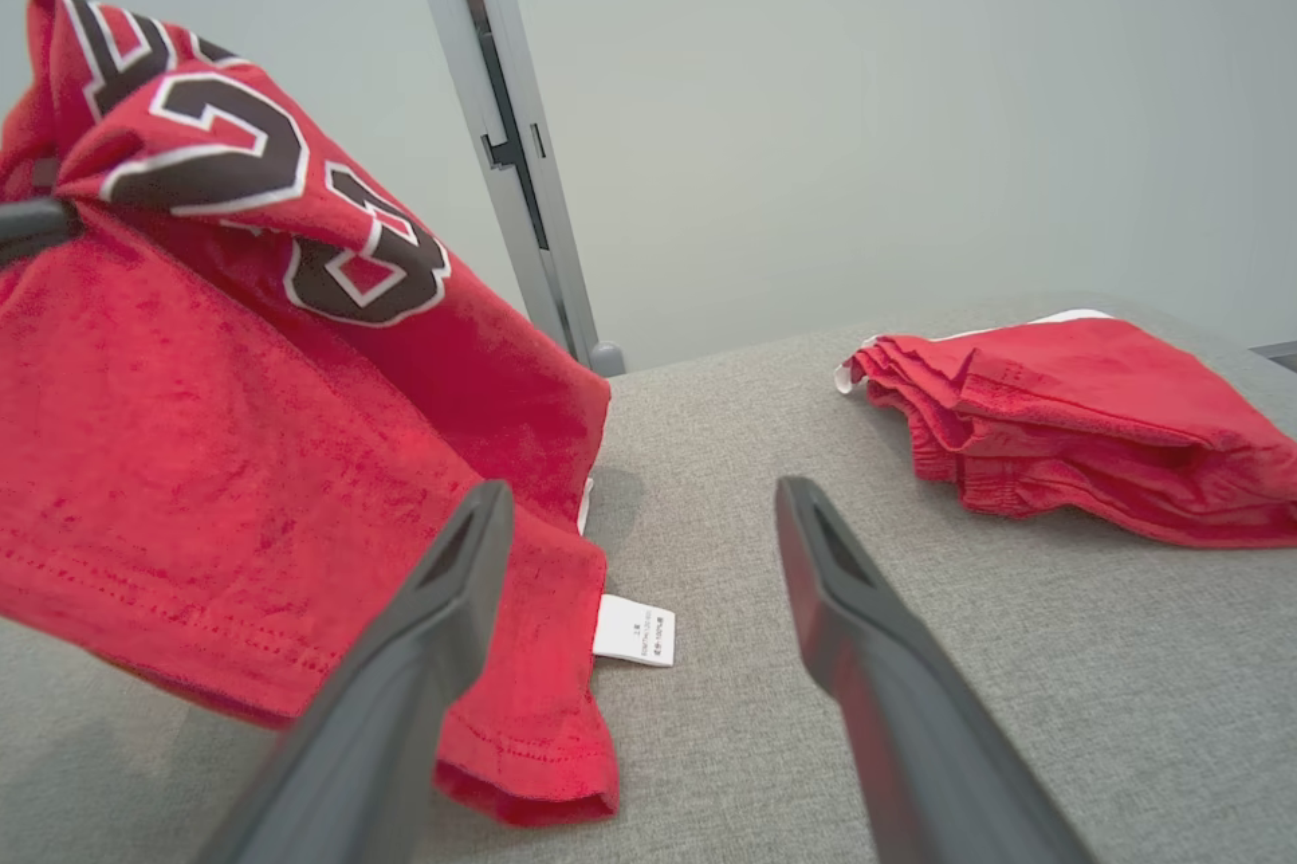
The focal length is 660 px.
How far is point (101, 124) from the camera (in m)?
0.17
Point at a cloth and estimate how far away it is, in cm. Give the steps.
Position in the image: (205, 403)
Edges: (168, 688), (381, 188)
Apparent span = sqrt((381 - 168)**2 + (688 - 188)**2) = 543 px
Actual span ~ 15.1 cm
Distance from the camera = focal length * actual span / apparent span = 660 * 15.1 / 543 = 18.4 cm
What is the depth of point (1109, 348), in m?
0.33
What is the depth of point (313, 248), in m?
0.19
